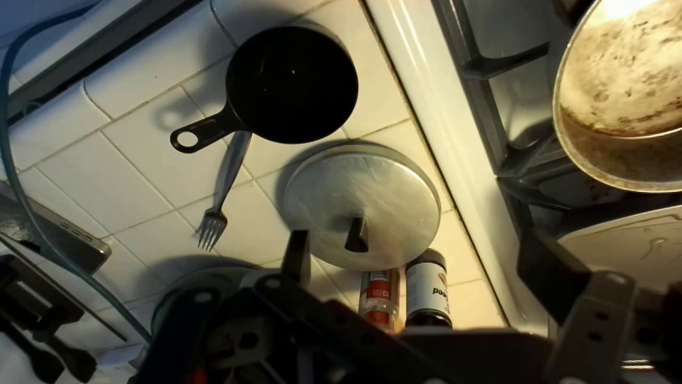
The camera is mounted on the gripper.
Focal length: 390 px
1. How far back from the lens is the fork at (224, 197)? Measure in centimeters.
40.9 cm
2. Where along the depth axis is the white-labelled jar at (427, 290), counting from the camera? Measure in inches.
15.4 in
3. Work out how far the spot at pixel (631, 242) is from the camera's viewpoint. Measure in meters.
0.362 m
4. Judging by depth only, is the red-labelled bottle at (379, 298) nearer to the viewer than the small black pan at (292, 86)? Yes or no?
No
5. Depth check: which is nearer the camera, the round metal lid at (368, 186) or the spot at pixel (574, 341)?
The spot at pixel (574, 341)
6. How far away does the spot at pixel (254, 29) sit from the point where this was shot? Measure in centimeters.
30.6 cm
